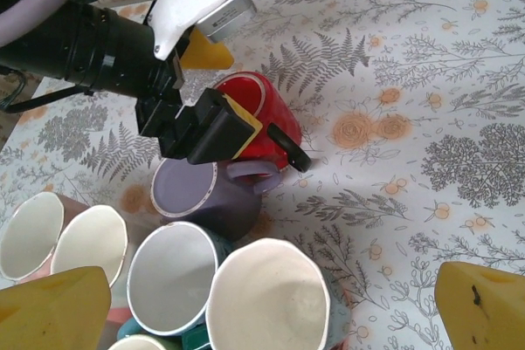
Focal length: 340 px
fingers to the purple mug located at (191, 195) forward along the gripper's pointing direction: 19.1 centimeters
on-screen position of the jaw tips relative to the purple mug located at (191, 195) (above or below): below
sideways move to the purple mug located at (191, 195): left: 6.8 centimeters
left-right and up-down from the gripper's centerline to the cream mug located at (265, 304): left: 0.2 centimeters, then down: 15.4 centimeters
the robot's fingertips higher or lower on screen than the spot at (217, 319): higher
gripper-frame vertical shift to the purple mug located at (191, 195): down: 9.3 centimeters
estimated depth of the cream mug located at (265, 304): 27.1 centimeters
